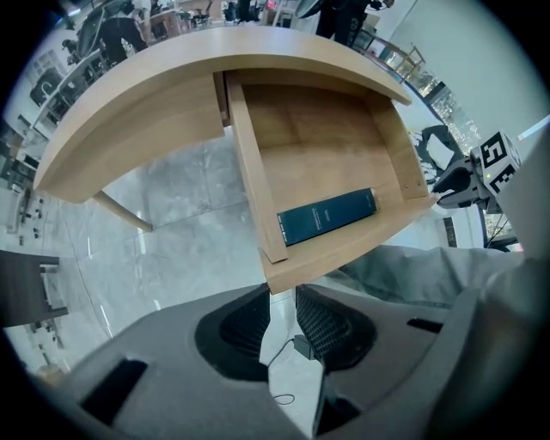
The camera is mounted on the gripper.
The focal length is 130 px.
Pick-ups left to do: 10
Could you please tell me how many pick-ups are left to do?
There are 10 pick-ups left to do.
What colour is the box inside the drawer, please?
The box is dark teal.
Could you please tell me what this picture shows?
It shows a wide-angle view from a gripper facing a curved wooden desk with an open drawer that holds a dark box.
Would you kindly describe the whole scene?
A light wooden desk with a curved top stands on a shiny grey floor, and its open drawer contains a dark, flat box. The two dark jaws of a gripper reach in from the bottom of the view. Another device with a black-and-white marker cube is at the right, and the cluttered room behind includes people and furniture.
Camera distance of point column 172, row 171? Tell me briefly.
Approximately 46.2 cm.
